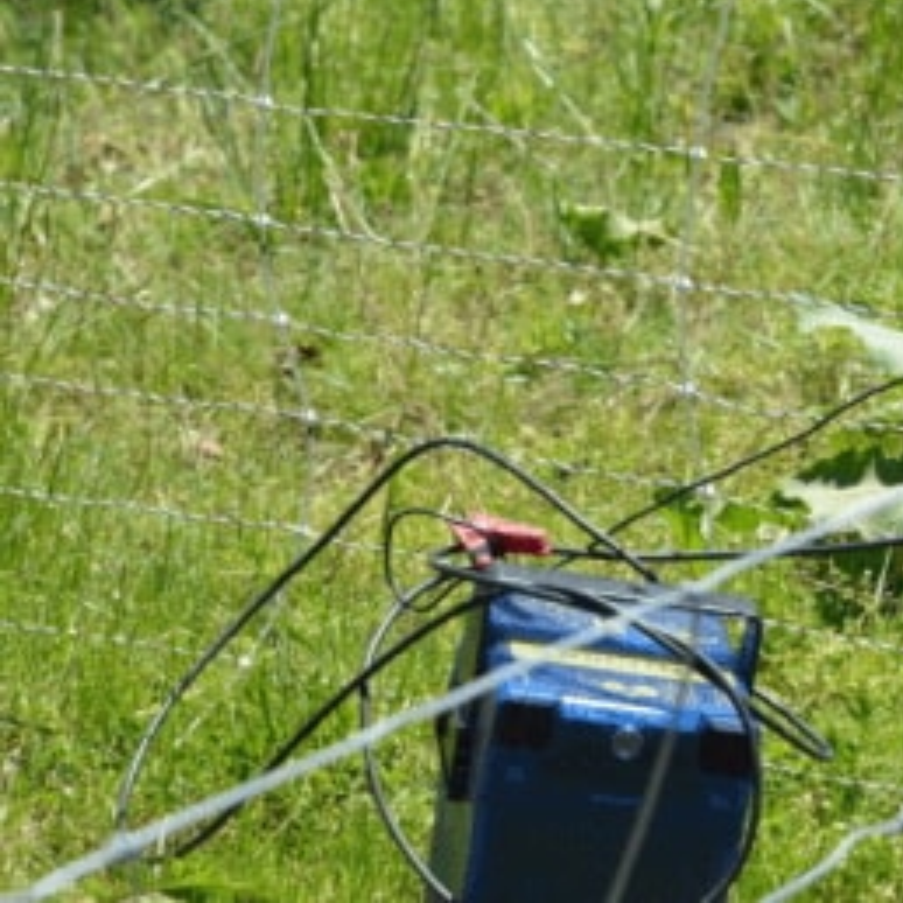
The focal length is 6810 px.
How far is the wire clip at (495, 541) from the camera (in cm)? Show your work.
Endpoints: (454, 546), (546, 531)
True size ~ 8.6 cm
Apparent size = sqrt((546 - 454)**2 + (546 - 531)**2) = 93 px
Distance from the camera = focal length * true size / apparent size = 6810 * 8.6 / 93 = 629.7 cm
